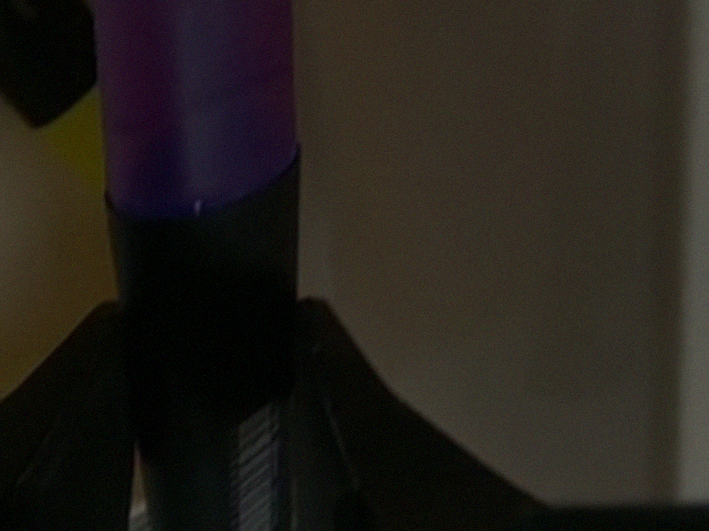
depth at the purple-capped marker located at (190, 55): 4 inches
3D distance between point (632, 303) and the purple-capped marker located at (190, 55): 3 inches
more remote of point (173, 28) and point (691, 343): Point (691, 343)
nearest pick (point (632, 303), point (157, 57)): Point (157, 57)
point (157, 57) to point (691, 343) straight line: 3 inches
